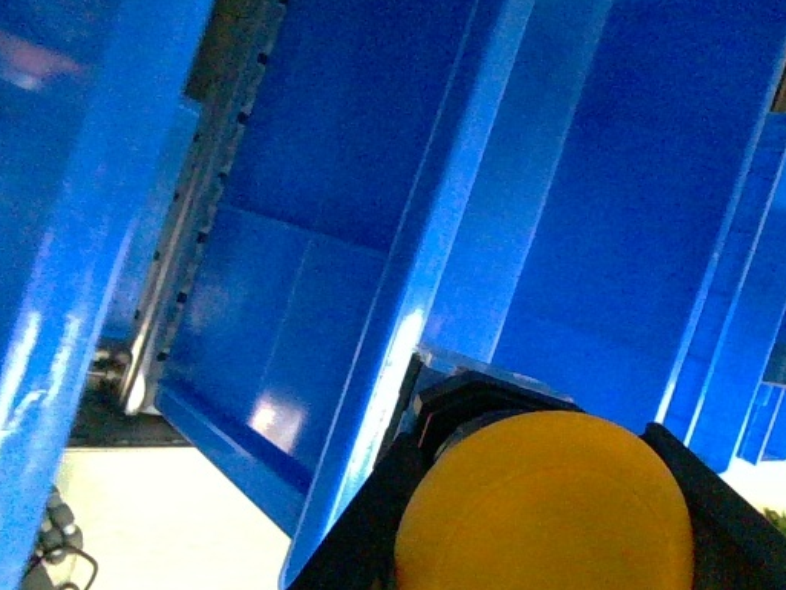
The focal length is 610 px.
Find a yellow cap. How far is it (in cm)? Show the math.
Location: (546, 546)
Edges: (397, 542), (691, 542)
Apparent size = 691 - 397 = 294 px
Actual size: about 3.7 cm
Depth = focal length * actual size / apparent size = 610 * 3.7 / 294 = 7.7 cm
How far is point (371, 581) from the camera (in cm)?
7.1
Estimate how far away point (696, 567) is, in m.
0.078
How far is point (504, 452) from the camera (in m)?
0.075
